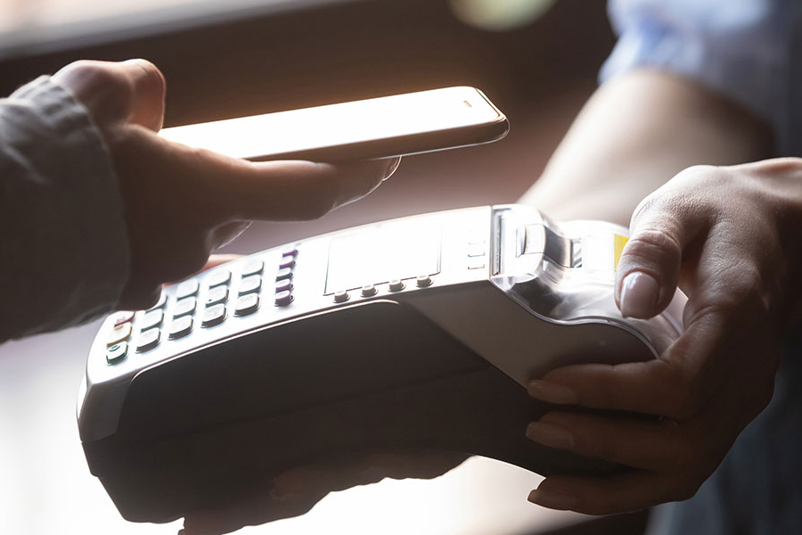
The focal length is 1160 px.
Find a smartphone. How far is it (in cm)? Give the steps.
Position in the image: (355, 128)
Opposite edges: (163, 135), (503, 116)
Span in the image = sqrt((503 - 163)^2 + (135 - 116)^2) = 341 px
Real span ≈ 10.8 cm
Depth = focal length * real span / span in the image = 1160 * 10.8 / 341 = 36.7 cm
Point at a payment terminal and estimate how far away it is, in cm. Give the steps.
Position in the image: (355, 355)
Opposite edges: (82, 423), (681, 294)
Span in the image = sqrt((681 - 82)^2 + (423 - 294)^2) = 613 px
Real span ≈ 20.6 cm
Depth = focal length * real span / span in the image = 1160 * 20.6 / 613 = 39.0 cm
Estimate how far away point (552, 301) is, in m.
0.38
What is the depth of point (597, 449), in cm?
38.5
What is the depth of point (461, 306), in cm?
37.9
